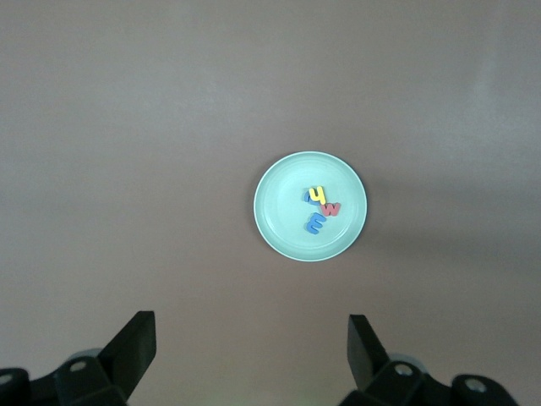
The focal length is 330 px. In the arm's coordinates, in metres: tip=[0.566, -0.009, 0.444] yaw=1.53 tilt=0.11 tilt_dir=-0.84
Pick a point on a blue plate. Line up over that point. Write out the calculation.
Blue plate: at (282, 213)
Spot straight below the gripper: (285, 201)
Gap right in the image ≈ -0.006 m
Gap up in the image ≈ -0.023 m
Image right, in the arm's axes = (cos(yaw), sin(yaw)) = (cos(1.53), sin(1.53)) = (0.041, 0.999)
Image up, in the arm's axes = (-sin(yaw), cos(yaw)) = (-0.999, 0.041)
Move = gap right · image right + gap up · image up = -0.006 · (0.041, 0.999) + (-0.023) · (-0.999, 0.041) = (0.023, -0.007) m
Goal = tip + move = (0.566, -0.009) + (0.023, -0.007) = (0.589, -0.016) m
Length of the move = √(0.023² + (-0.007)²) = 0.024 m
Lined up before moving (within 0.02 m)? 0.024 ≥ 0.02, so no
